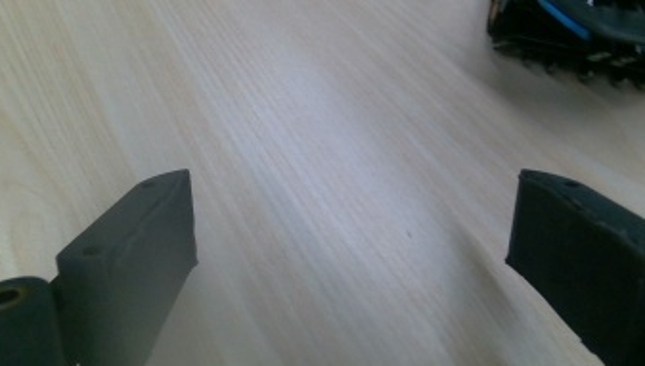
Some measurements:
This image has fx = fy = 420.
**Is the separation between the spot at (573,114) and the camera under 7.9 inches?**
Yes

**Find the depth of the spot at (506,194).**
5.0 inches

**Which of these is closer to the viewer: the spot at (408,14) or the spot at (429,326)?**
The spot at (429,326)

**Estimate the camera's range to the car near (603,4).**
4.9 inches

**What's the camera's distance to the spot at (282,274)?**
4.6 inches

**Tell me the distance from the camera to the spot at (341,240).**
4.8 inches

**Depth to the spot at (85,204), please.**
5.0 inches

